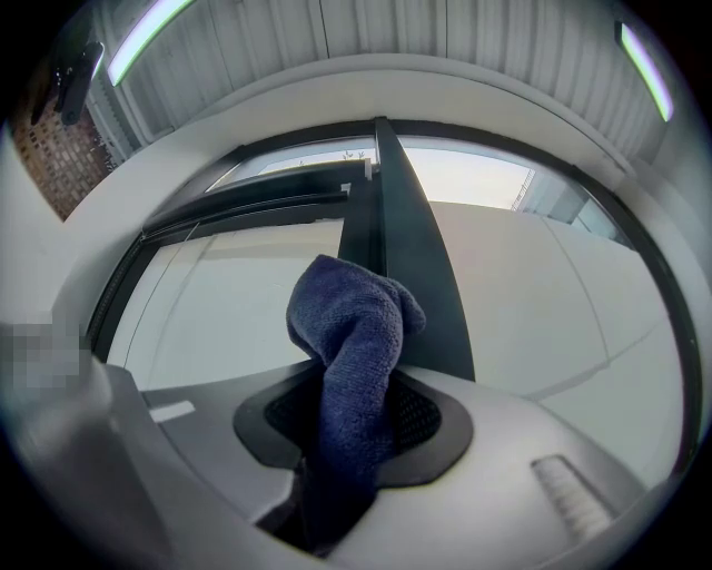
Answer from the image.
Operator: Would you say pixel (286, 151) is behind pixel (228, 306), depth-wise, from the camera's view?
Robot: Yes
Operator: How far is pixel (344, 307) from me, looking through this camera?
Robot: 9.5 cm
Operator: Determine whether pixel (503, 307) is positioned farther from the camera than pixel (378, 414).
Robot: Yes
